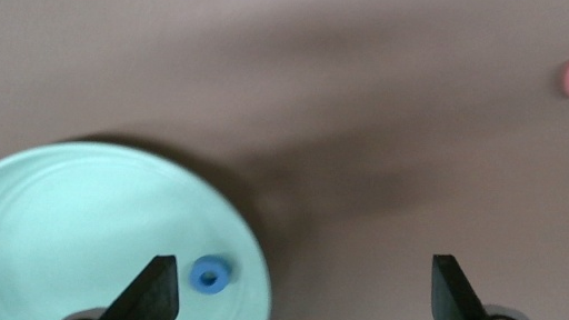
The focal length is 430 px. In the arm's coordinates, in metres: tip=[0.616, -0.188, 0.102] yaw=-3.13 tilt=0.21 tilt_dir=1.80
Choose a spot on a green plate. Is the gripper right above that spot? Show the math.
Green plate: pixel (75, 216)
Spot straight below the gripper: (308, 152)
Offset right in the image ≈ -0.143 m
Offset up in the image ≈ -0.032 m
Image right, in the arm's axes = (cos(yaw), sin(yaw)) = (cos(-3.13), sin(-3.13)) = (-1.000, -0.012)
Image up, in the arm's axes = (-sin(yaw), cos(yaw)) = (0.012, -1.000)
Move = offset right * image right + offset up * image up = -0.143 * (-1.000, -0.012) + (-0.032) * (0.012, -1.000) = (0.143, 0.034) m
New position = tip + move = (0.616, -0.188) + (0.143, 0.034) = (0.759, -0.154) m
Length of the move = sqrt(0.143^2 + 0.034^2) = 0.147 m
Lined up (within 0.02 m)? 0.147 >= 0.02, so no
